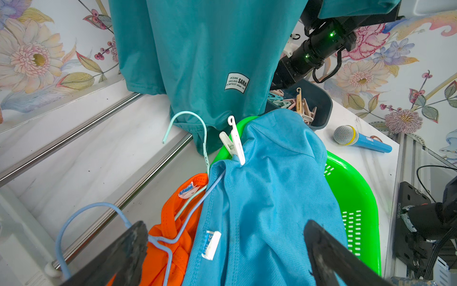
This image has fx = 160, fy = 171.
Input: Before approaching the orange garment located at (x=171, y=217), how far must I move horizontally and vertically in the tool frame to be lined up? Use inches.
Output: left: 2.3 inches, then down: 2.3 inches
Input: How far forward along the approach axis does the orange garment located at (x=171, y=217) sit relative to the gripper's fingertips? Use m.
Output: 0.055 meters
